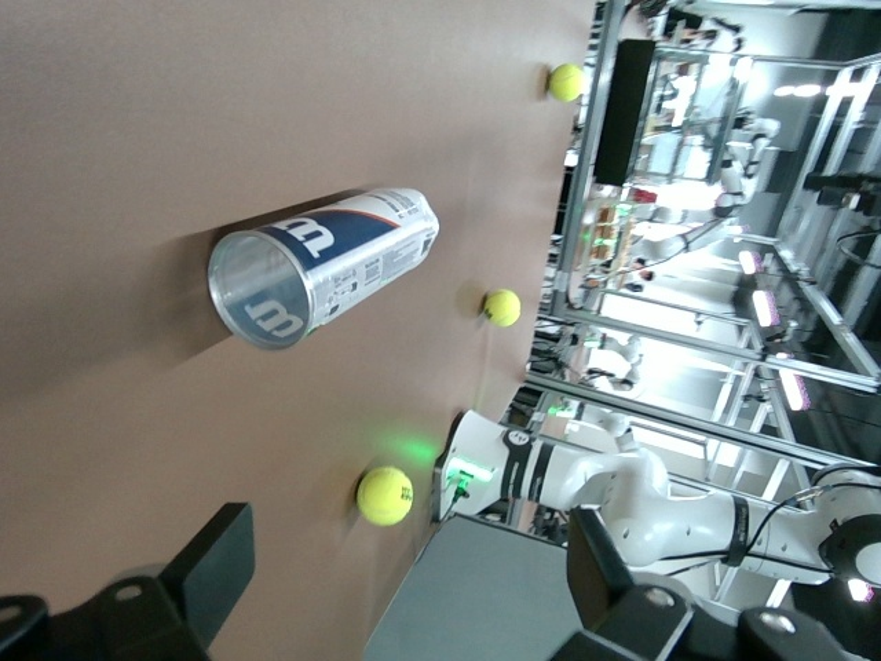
Tell me the along-axis distance from the gripper's tips to the can seen at x=324, y=262. Use millimeters. Digits only.
Answer:
182
How far across, left or right, is the can seen at x=324, y=262 from the jaws in millimeters? Digits only. Use signs: + is left.
Answer:
66
